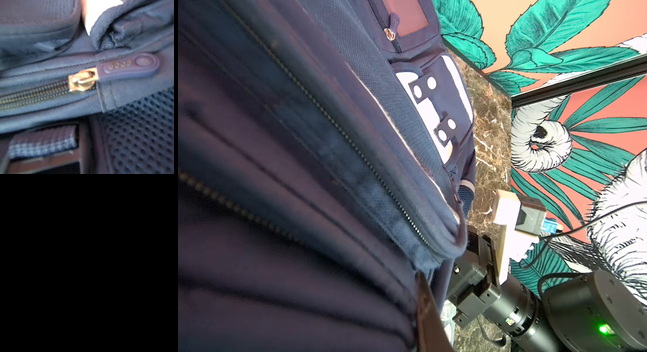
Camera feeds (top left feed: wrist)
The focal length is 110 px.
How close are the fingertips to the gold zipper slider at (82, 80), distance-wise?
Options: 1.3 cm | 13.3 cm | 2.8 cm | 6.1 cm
6.1 cm
